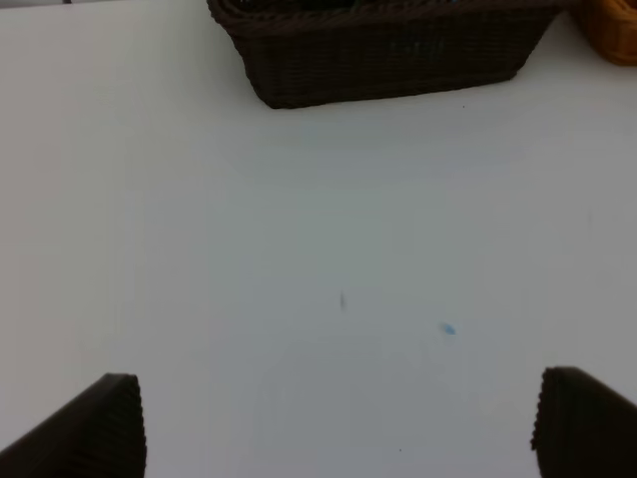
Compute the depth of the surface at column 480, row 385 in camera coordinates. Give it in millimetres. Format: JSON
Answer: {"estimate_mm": 380}
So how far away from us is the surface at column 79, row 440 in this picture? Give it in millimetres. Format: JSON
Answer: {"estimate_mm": 95}
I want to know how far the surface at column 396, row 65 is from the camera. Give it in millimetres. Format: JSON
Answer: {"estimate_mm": 523}
